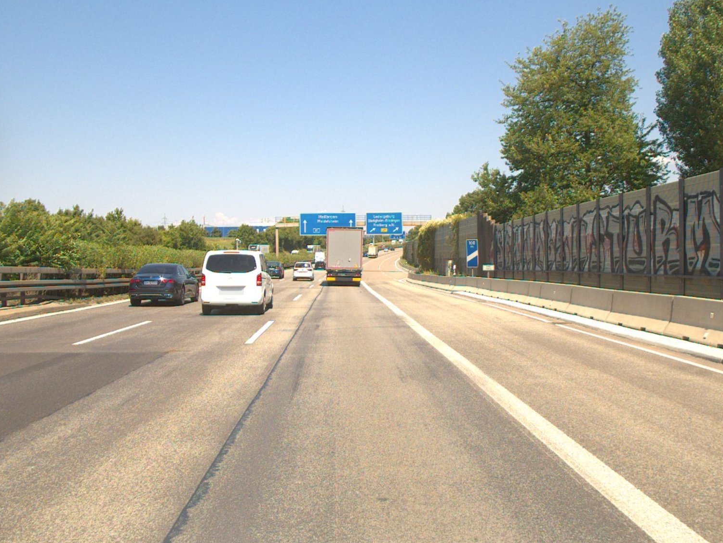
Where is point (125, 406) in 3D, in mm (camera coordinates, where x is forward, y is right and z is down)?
(8533, -2593, 1405)

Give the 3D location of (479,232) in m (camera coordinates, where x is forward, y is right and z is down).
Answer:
(47.18, 7.17, -2.26)

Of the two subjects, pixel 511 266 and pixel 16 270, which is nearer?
pixel 16 270

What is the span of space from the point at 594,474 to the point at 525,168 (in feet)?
128

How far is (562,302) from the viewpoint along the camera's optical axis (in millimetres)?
23944

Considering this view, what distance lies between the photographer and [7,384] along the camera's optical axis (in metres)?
10.1

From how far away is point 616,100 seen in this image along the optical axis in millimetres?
41462

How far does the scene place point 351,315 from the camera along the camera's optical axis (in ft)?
76.3

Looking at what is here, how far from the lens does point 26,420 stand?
7796 millimetres

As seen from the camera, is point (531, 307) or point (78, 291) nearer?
point (531, 307)

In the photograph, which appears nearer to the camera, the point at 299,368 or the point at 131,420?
the point at 131,420

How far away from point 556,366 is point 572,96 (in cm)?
3325

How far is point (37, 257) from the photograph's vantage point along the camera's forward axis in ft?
86.6

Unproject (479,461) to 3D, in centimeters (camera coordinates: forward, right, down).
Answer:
(620, 94, 144)

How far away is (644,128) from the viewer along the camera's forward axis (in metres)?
41.1

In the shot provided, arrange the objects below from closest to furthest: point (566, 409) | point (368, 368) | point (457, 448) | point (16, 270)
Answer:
point (457, 448), point (566, 409), point (368, 368), point (16, 270)

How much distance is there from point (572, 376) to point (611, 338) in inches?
238

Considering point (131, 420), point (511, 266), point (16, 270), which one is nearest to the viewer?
point (131, 420)

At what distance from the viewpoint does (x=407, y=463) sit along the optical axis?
614 cm

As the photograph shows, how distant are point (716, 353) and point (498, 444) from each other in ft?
26.0

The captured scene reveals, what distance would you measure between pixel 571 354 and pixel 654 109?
3248 cm

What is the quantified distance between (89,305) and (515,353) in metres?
18.7

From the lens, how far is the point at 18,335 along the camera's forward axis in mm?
16821
